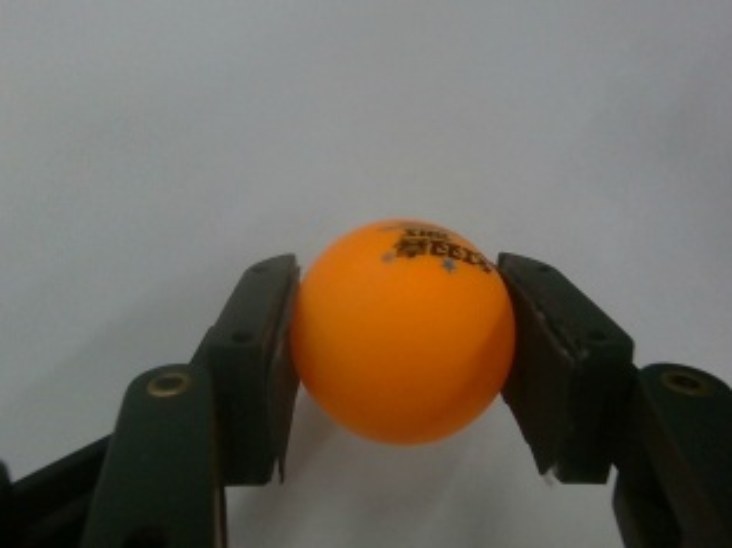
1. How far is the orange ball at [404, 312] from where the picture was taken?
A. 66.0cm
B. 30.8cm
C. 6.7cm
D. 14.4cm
C. 6.7cm
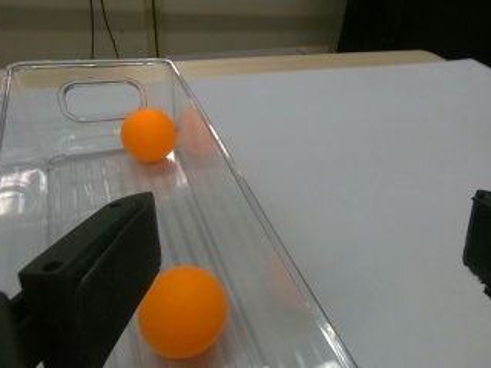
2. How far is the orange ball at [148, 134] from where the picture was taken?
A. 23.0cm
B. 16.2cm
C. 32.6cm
A. 23.0cm
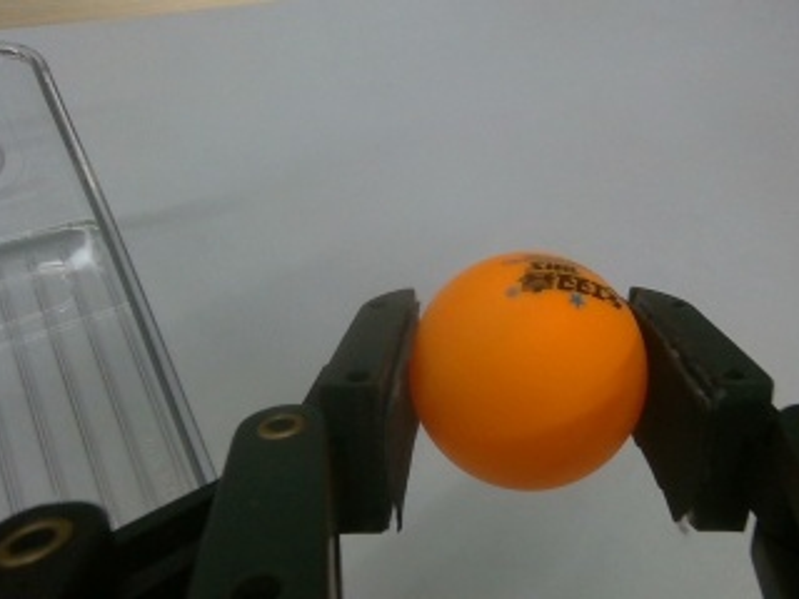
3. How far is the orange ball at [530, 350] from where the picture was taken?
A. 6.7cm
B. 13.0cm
A. 6.7cm
